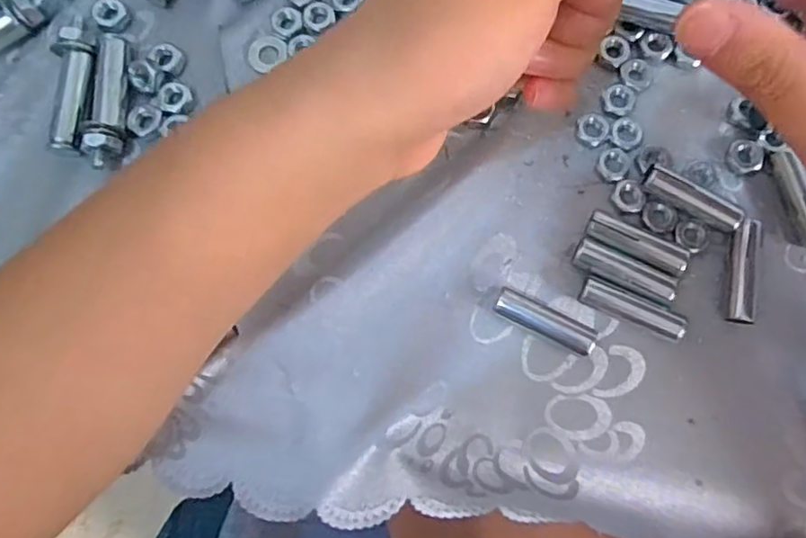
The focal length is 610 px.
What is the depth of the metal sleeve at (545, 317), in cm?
22.7
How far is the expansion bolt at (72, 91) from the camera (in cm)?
24.3
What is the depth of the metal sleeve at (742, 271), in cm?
23.2
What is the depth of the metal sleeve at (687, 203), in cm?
23.5
